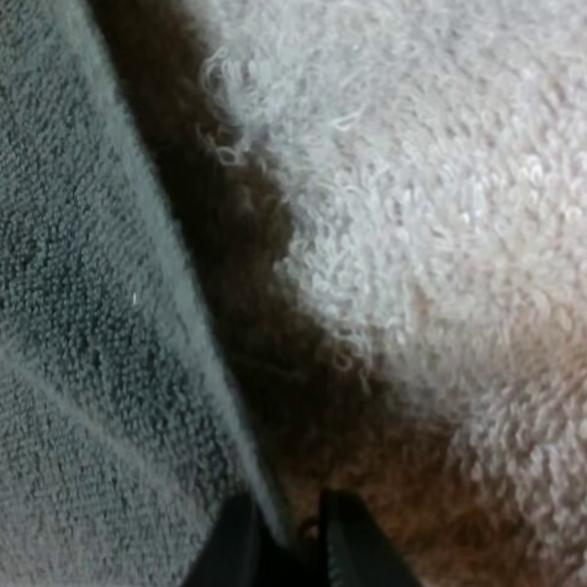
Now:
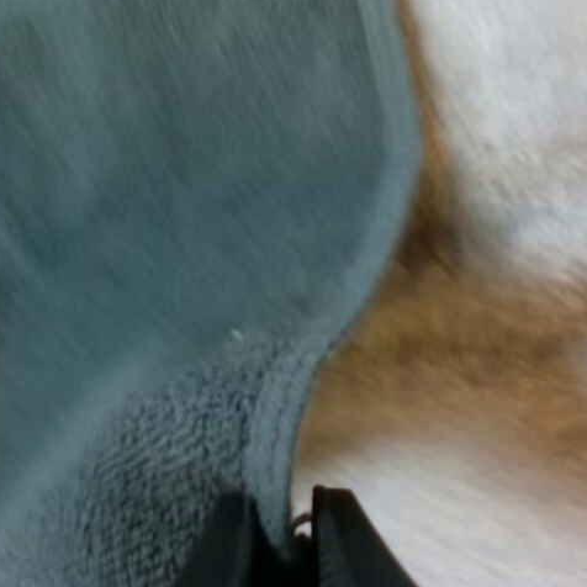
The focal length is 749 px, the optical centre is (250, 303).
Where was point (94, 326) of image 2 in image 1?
out of view
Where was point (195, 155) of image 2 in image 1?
out of view
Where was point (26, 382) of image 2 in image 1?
out of view
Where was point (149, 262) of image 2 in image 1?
out of view
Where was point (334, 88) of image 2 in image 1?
out of view
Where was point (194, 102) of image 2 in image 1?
out of view
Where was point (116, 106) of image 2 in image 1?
out of view
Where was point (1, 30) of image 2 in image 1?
out of view
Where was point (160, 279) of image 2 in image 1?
out of view
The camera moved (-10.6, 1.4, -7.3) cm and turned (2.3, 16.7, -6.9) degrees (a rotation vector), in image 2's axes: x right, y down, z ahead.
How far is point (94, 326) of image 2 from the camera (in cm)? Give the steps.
Match in image 1: out of view, so can't triangulate
Depth ≈ 17.3 cm
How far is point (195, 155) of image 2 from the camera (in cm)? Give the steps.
Match in image 1: out of view, so can't triangulate
Depth ≈ 16.2 cm
